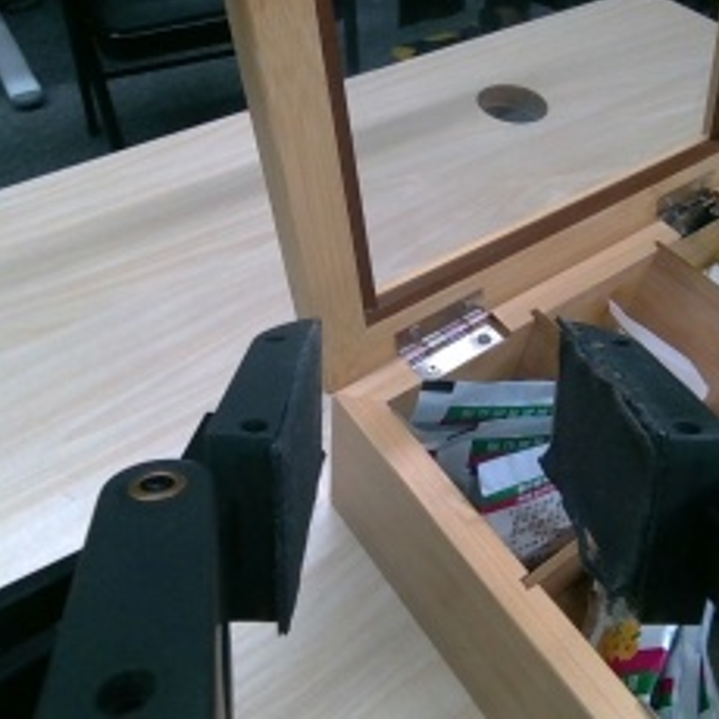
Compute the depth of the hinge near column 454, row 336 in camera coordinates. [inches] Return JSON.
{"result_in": 9.2}
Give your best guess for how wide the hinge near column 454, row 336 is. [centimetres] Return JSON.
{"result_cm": 1.8}
